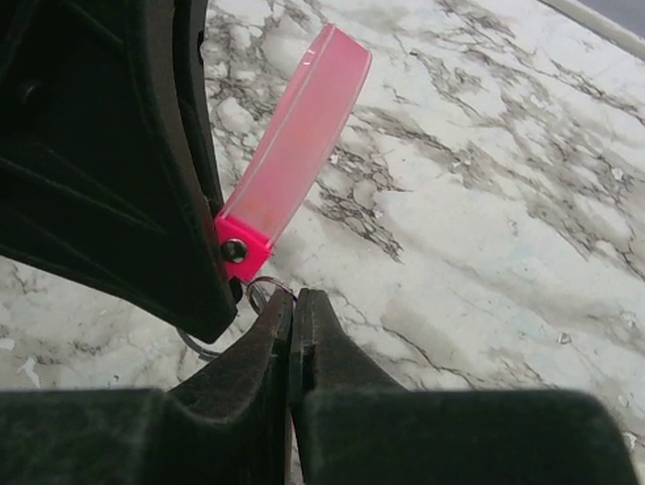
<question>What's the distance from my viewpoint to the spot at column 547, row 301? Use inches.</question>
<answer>12.0 in.</answer>
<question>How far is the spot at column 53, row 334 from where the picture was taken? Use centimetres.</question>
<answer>27.5 cm.</answer>
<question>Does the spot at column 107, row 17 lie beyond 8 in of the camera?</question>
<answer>No.</answer>
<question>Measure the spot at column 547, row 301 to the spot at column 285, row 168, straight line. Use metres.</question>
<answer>0.219 m.</answer>
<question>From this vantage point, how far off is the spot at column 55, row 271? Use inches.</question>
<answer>5.3 in.</answer>
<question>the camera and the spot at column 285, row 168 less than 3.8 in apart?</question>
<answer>No.</answer>
